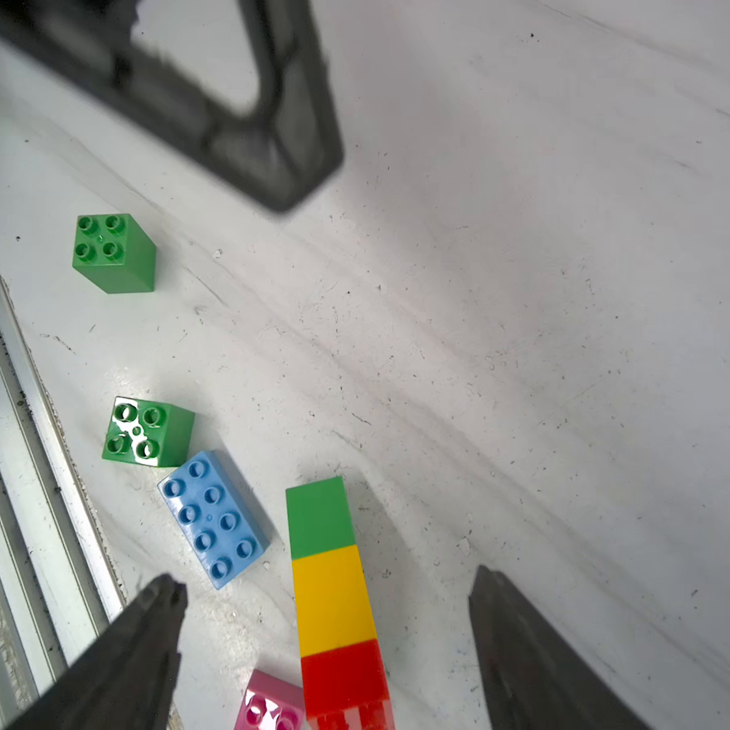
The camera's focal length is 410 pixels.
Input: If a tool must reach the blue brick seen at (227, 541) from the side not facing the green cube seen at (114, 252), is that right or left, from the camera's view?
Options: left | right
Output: right
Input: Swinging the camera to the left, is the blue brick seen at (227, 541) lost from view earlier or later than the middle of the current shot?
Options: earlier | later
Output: later
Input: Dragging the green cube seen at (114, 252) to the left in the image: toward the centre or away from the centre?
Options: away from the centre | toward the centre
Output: away from the centre
